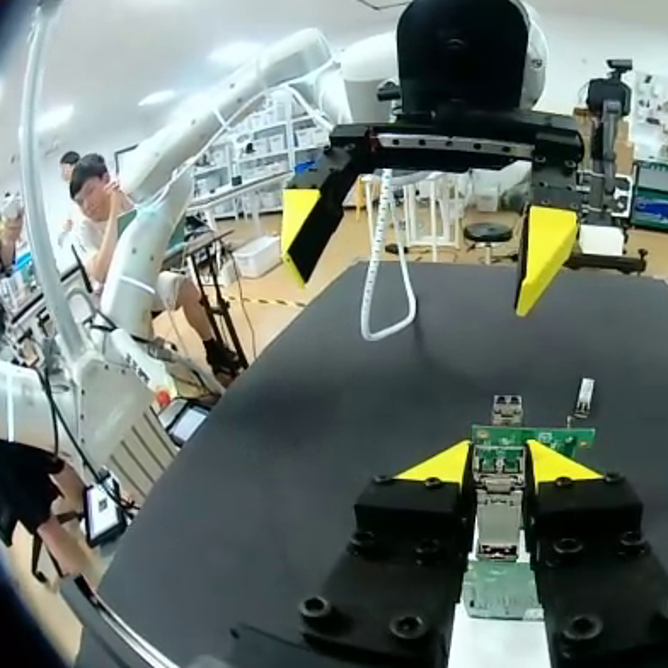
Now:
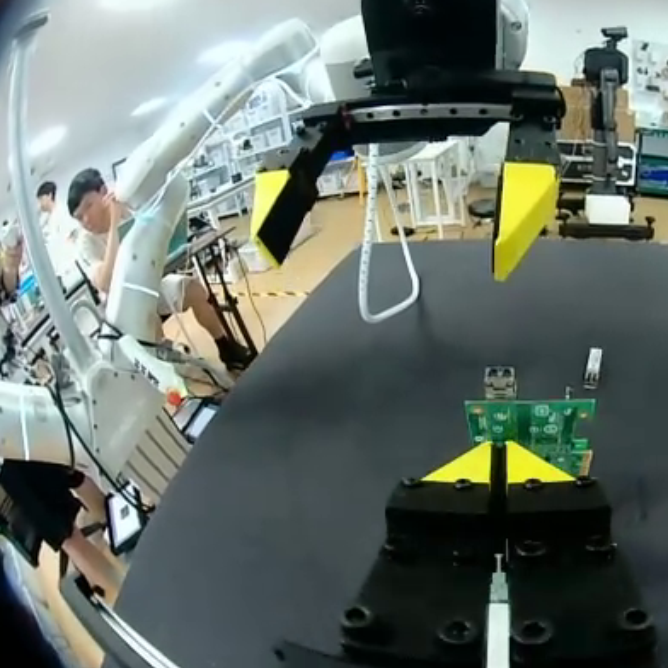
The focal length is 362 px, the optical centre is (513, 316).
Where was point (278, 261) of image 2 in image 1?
[303, 279]
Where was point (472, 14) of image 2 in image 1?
[503, 53]
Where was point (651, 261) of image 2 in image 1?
[645, 295]
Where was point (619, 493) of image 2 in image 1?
hidden
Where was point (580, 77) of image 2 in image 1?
[582, 107]
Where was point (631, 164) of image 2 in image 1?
[627, 196]
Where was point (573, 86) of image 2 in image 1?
[575, 115]
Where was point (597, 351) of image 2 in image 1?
[589, 382]
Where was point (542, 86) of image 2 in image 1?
[565, 130]
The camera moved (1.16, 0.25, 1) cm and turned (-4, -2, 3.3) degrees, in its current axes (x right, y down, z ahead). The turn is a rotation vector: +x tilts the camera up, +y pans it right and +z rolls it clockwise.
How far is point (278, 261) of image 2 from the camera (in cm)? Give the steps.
Same point in image 1: (303, 279)
Lens distortion: too large to triangulate
Depth by eye ≈ 11.9 cm
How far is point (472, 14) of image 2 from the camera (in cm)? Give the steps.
Same point in image 1: (503, 53)
Lens distortion: too large to triangulate
Depth by eye ≈ 12.5 cm
